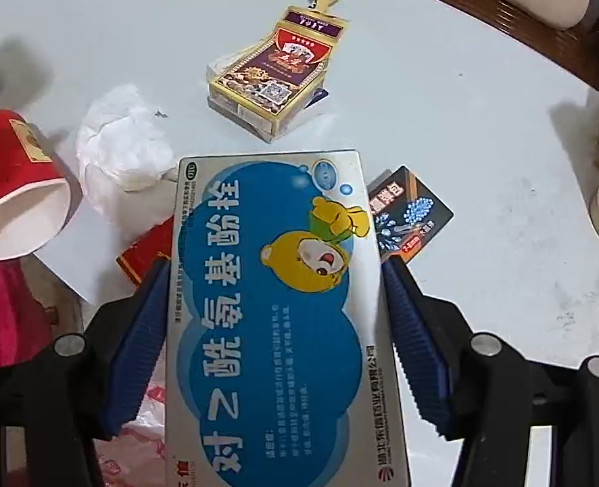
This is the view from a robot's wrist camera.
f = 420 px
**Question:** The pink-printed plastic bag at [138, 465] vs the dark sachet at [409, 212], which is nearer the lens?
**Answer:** The dark sachet

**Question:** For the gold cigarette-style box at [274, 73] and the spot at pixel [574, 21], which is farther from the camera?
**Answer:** The spot at pixel [574, 21]

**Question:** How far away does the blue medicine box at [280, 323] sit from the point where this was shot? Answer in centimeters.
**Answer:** Approximately 10.9 cm

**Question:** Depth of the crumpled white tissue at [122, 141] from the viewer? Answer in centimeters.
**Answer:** Approximately 25.6 cm

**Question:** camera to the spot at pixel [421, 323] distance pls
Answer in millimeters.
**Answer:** Approximately 91 mm

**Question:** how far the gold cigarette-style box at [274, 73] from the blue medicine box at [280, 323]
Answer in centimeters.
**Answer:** Approximately 22.8 cm

